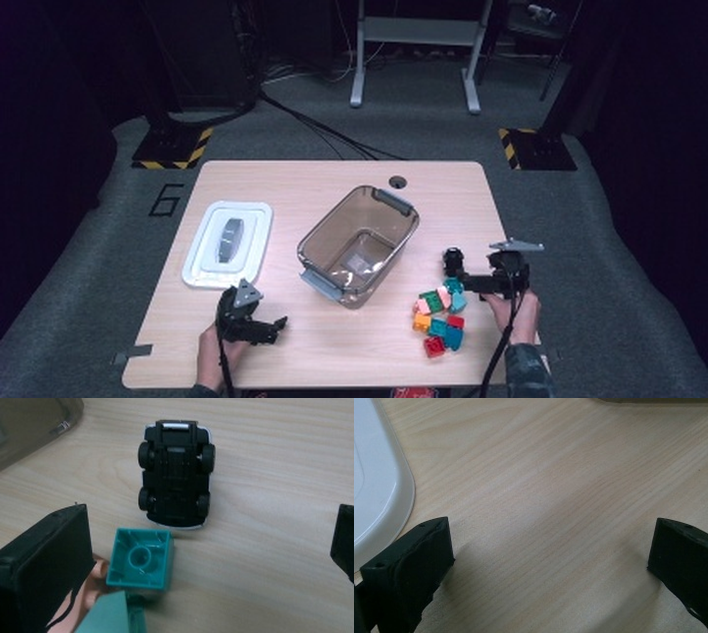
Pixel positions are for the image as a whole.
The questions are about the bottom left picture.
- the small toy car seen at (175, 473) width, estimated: 40 millimeters
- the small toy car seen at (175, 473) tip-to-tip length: 64 millimeters
